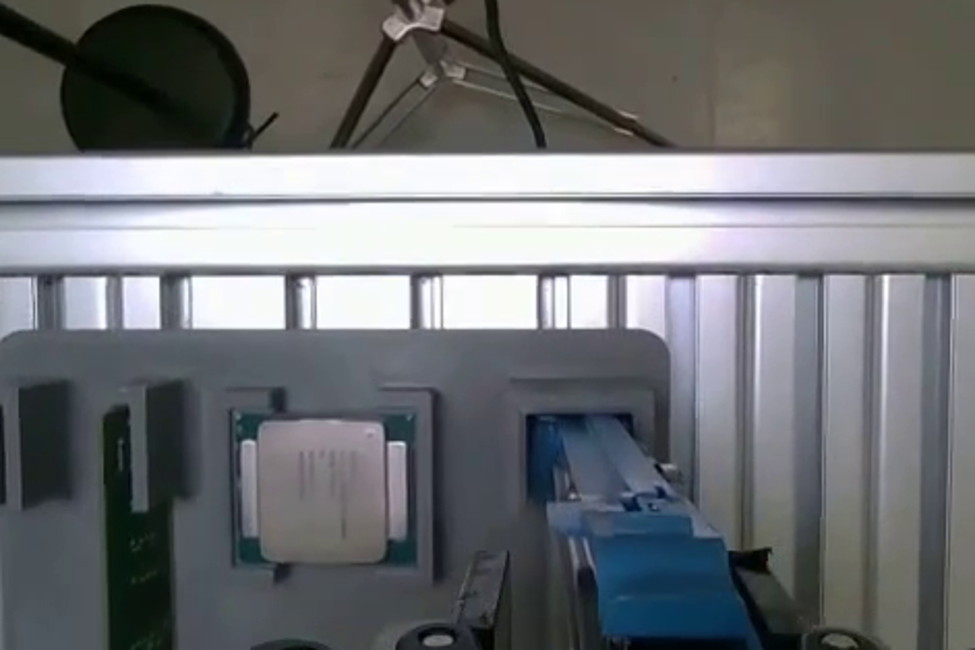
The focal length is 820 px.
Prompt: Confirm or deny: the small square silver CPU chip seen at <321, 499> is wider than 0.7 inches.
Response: Yes

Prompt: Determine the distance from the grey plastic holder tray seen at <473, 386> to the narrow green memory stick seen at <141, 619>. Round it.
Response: Approx. 5 inches

